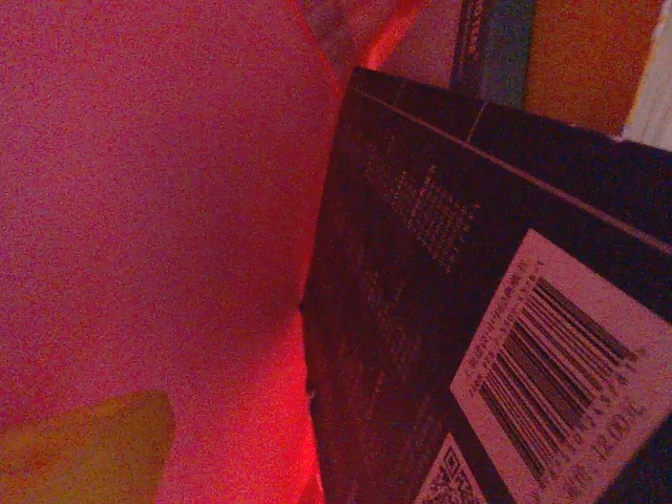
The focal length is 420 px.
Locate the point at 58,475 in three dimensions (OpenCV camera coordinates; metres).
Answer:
(-0.040, 0.032, 0.059)

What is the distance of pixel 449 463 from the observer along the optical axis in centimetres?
7.0

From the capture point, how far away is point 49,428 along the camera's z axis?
2.85 inches

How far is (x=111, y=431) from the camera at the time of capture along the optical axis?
0.237 ft

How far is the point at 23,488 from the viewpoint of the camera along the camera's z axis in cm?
5.6

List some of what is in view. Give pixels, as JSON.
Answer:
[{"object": "dark box", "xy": [441, 315]}]

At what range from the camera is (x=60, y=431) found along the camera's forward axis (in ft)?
0.236

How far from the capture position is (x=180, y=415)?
6.88 inches

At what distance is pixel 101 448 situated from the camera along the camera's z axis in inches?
2.69

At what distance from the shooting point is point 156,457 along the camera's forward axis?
0.087m
